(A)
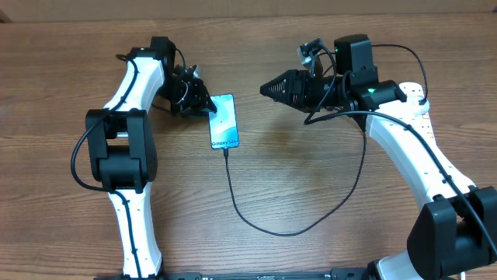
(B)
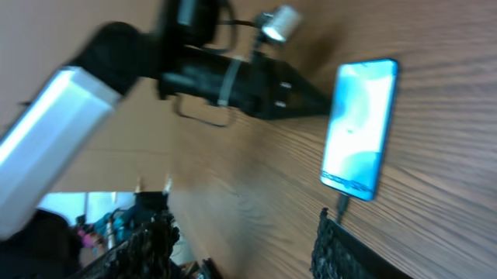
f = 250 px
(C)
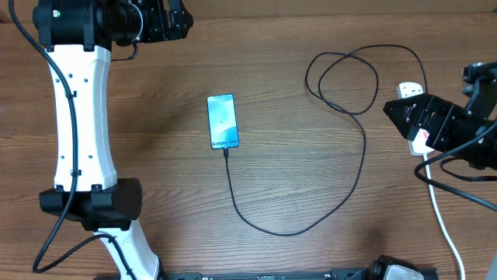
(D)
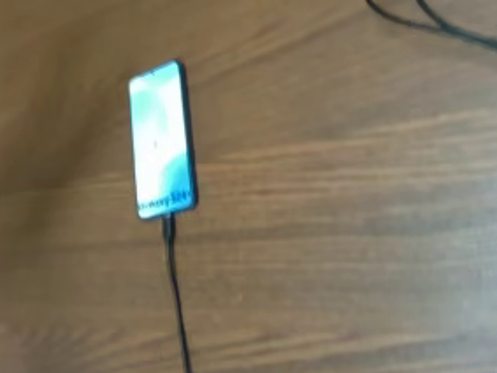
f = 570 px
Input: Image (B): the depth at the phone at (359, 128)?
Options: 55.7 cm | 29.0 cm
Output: 29.0 cm
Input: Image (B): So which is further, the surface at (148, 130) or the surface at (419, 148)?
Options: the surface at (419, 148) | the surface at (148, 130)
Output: the surface at (148, 130)
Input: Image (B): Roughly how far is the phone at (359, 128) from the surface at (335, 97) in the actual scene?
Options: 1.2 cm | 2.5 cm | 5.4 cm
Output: 5.4 cm
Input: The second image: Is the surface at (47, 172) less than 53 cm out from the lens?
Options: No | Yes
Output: Yes
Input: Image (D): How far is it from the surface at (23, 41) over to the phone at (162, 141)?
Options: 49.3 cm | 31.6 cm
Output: 31.6 cm
